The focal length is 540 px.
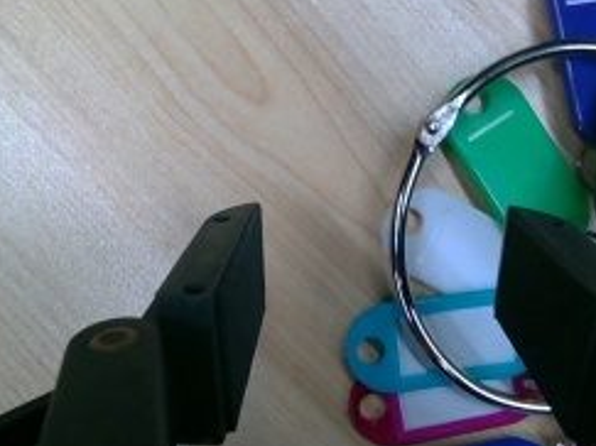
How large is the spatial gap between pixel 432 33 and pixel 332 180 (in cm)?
4.3

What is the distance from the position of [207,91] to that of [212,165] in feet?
0.06

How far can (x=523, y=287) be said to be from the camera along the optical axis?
87 mm

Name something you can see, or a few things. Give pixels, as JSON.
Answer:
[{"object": "metal key ring", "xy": [567, 47]}]

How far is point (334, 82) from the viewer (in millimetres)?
127

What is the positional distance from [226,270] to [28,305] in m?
0.07

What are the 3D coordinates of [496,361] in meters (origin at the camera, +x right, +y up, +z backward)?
(0.048, -0.033, -0.124)

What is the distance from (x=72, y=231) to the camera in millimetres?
129

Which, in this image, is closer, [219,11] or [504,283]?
[504,283]

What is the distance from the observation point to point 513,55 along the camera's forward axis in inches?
4.56

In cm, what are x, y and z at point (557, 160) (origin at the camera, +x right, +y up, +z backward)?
(6.2, 1.5, -12.3)

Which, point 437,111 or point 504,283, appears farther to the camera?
point 437,111

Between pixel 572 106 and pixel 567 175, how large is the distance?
0.02 meters

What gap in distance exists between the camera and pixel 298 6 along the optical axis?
0.416 feet

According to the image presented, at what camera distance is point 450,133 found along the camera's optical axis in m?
0.12

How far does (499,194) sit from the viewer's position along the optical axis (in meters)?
0.12

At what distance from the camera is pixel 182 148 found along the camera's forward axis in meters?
0.13
